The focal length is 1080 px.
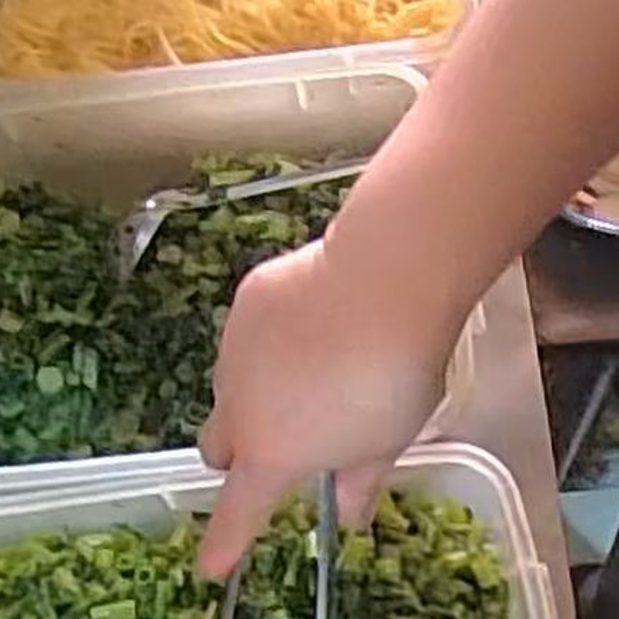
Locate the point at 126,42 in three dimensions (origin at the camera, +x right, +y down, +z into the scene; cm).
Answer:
(-11.1, -16.3, 65.4)

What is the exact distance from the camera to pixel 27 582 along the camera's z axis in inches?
19.22

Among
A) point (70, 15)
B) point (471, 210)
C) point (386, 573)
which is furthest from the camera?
point (70, 15)

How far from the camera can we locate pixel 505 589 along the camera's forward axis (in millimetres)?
473

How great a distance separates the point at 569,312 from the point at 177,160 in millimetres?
256

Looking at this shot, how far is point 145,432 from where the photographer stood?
57.2cm

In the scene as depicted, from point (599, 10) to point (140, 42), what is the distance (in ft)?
1.22

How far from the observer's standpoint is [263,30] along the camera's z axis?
0.65 meters

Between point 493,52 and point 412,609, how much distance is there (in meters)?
0.24

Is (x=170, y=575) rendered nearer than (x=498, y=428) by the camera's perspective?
Yes

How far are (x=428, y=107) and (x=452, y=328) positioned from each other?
0.08 m

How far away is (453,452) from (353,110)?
20.7 cm

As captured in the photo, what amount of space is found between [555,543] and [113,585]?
0.22 m

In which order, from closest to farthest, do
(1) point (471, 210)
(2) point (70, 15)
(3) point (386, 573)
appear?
(1) point (471, 210), (3) point (386, 573), (2) point (70, 15)

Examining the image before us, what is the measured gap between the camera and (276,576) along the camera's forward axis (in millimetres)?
473

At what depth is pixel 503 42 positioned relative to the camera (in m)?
0.35

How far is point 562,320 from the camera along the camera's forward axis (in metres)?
0.66

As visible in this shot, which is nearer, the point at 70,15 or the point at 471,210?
the point at 471,210

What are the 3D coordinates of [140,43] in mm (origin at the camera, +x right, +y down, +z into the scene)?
(-103, -162, 654)

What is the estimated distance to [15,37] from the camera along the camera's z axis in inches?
25.33

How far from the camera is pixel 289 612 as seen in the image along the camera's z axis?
1.509 feet

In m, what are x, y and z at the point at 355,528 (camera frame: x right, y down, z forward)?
(0.019, 0.091, 0.455)

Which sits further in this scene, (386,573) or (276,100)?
(276,100)
